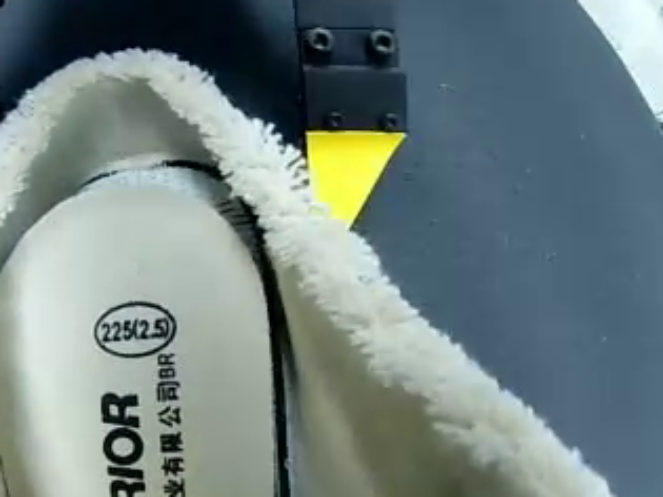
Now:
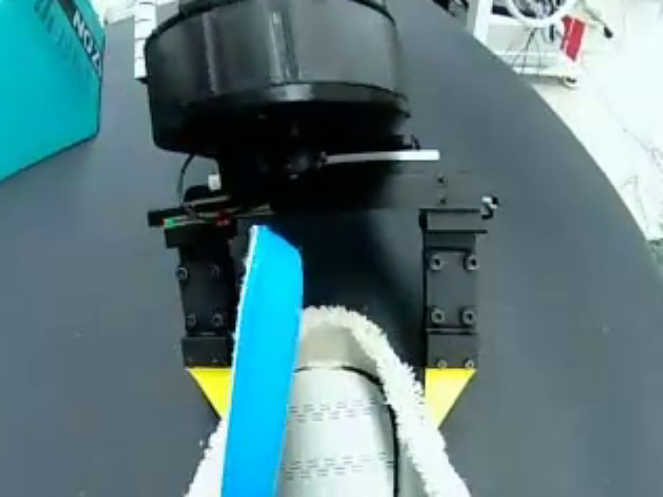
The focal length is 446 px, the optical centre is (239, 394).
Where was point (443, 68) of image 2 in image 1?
out of view
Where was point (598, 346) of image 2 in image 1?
[580, 158]
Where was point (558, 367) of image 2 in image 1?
[527, 175]
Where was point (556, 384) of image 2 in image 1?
[527, 199]
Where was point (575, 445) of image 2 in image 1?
[561, 293]
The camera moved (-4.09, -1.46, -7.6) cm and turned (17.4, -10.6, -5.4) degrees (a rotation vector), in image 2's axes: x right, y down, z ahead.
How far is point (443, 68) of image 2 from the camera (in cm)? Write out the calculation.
Match in image 1: out of view, so can't triangulate
Depth ≈ 25.1 cm
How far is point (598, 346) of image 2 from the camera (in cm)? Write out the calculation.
Match in image 1: (580, 158)
Lens distortion: too large to triangulate
Depth ≈ 17.8 cm
